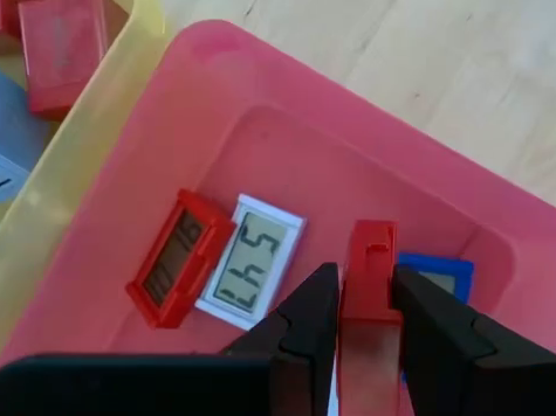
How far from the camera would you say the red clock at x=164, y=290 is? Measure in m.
Somewhere near 0.192 m.

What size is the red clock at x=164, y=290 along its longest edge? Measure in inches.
Around 2.6 in long.

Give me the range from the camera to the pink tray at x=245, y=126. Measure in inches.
Maybe 8.0 in.

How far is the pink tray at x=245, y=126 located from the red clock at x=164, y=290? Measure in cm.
It comes to 9.5 cm.

